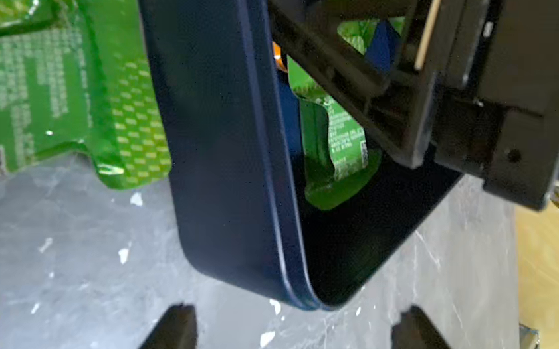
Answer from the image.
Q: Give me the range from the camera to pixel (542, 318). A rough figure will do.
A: The depth of pixel (542, 318) is 63 centimetres.
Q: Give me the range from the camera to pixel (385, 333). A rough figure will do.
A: The depth of pixel (385, 333) is 32 centimetres.
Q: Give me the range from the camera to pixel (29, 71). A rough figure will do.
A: The depth of pixel (29, 71) is 12 centimetres.
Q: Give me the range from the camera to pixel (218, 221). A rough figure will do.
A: The depth of pixel (218, 221) is 16 centimetres.
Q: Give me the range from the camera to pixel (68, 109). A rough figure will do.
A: The depth of pixel (68, 109) is 13 centimetres.
